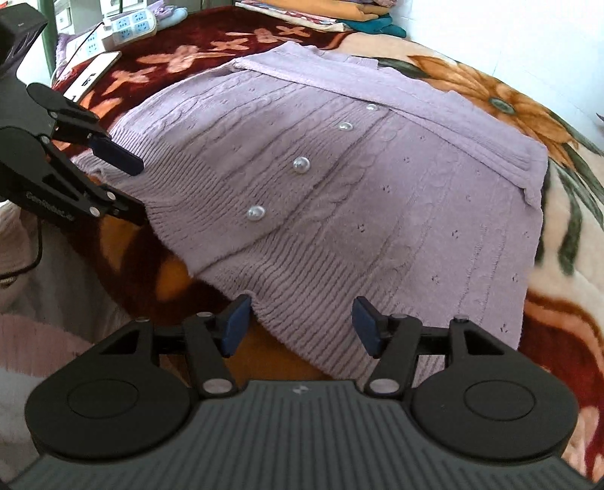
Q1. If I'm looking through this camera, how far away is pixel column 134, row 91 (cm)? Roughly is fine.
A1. 31

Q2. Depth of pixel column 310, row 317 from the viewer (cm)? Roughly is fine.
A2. 16

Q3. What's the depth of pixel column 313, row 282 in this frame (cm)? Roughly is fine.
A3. 18

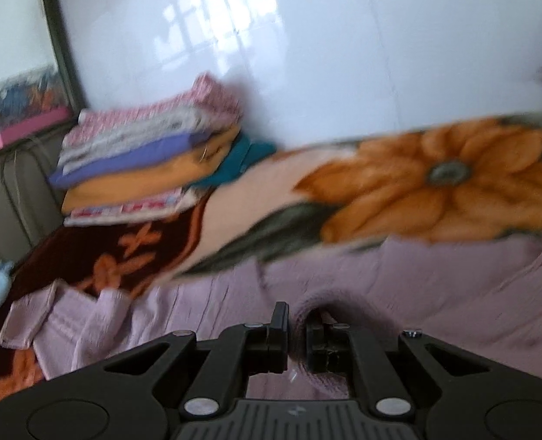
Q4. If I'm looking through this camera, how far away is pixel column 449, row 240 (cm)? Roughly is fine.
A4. 30

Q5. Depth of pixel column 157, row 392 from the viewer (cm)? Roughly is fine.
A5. 6

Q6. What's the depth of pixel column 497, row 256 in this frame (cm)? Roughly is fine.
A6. 23

